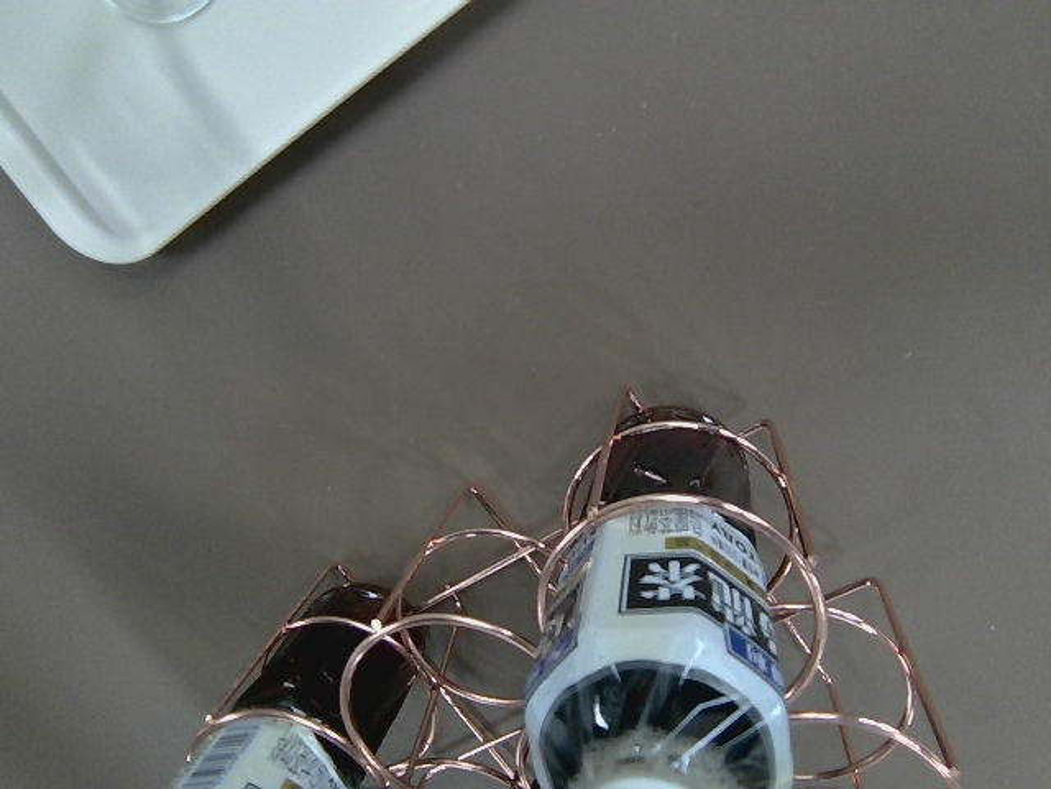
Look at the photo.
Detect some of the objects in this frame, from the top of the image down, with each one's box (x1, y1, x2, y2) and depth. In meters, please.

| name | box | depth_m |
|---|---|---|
| white tray | [0, 0, 466, 263] | 0.325 |
| copper wire rack | [190, 391, 962, 789] | 0.392 |
| dark glass bottle | [527, 406, 792, 789] | 0.167 |
| dark glass bottle | [174, 582, 415, 789] | 0.314 |

